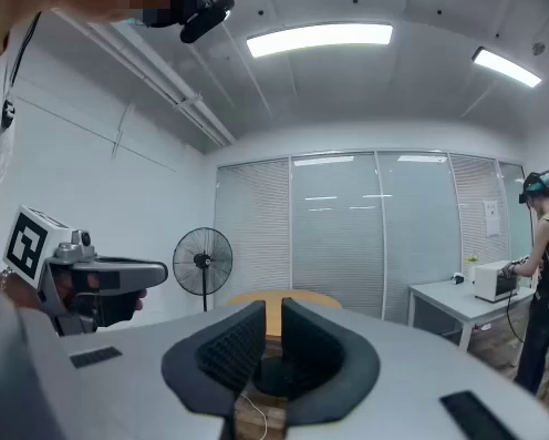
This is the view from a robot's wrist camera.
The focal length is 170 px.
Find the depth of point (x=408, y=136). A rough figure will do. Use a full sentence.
Along the camera's viewing axis, point (x=408, y=136) is 6 feet out.
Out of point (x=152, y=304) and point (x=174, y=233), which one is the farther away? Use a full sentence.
Ranking point (x=152, y=304) and point (x=174, y=233) by depth, the farther comes out as point (x=174, y=233).
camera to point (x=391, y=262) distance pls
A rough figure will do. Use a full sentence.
From the viewpoint of this photo, point (x=391, y=262) is 5 feet away.
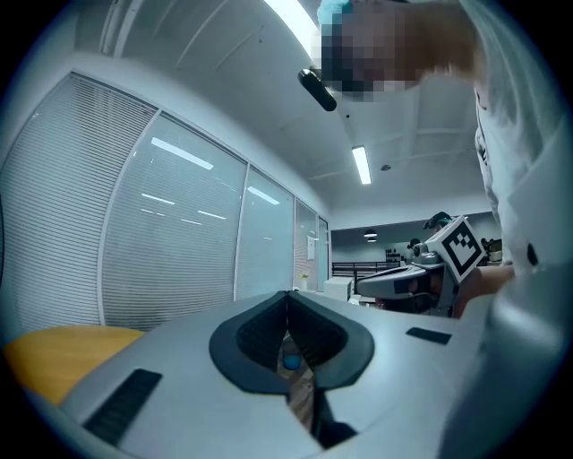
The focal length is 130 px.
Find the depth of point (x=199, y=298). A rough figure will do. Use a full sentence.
Along the camera's viewing axis, point (x=199, y=298) is 3 feet out.
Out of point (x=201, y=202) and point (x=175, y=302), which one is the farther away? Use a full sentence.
Ranking point (x=201, y=202) and point (x=175, y=302) by depth, the farther comes out as point (x=201, y=202).
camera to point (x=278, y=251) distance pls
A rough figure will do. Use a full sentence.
From the viewpoint of this photo, point (x=278, y=251) is 6 feet away.
